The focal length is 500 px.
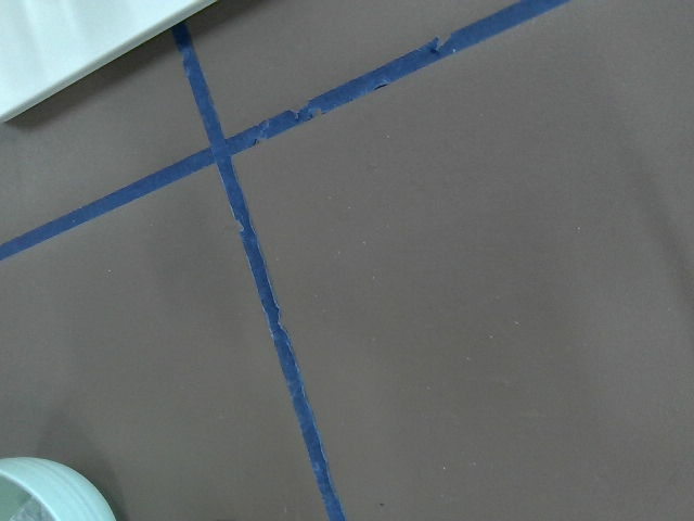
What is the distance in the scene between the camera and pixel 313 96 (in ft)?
0.89

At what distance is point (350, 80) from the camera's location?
0.869 feet

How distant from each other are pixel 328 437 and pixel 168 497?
11.6 cm

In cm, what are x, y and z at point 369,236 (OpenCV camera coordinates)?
(1.1, -1.2, 26.5)

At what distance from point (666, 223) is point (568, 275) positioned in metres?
0.05

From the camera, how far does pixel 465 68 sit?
24.7cm

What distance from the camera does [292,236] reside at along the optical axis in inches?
10.96

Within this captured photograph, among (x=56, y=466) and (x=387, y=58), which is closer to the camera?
(x=387, y=58)

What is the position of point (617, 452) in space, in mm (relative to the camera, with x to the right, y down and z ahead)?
(126, 91, 235)

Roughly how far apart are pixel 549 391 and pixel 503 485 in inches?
2.12

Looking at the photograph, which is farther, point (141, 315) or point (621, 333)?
point (141, 315)

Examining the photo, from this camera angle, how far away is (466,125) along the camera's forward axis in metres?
0.25

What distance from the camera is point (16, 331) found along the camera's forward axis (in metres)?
0.34

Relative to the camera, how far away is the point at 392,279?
0.26 metres

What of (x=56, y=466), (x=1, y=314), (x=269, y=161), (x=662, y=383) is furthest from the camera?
(x=1, y=314)

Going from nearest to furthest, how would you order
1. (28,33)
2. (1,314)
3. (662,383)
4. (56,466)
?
(662,383), (56,466), (28,33), (1,314)

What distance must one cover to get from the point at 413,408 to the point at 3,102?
12.71 inches

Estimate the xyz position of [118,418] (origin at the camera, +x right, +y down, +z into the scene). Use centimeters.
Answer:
(-14.6, 10.2, 31.9)

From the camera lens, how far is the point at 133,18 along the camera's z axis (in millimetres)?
298

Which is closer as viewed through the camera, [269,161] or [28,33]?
[269,161]

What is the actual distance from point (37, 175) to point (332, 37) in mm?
216

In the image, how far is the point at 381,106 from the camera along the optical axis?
26.0cm

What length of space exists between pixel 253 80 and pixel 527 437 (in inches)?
9.36
